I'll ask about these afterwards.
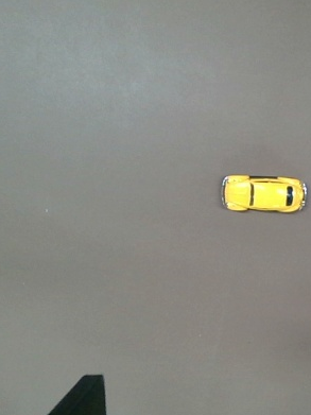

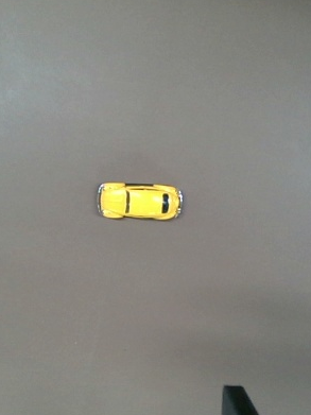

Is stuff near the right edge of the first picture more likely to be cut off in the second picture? no
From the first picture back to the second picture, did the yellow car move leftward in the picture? yes
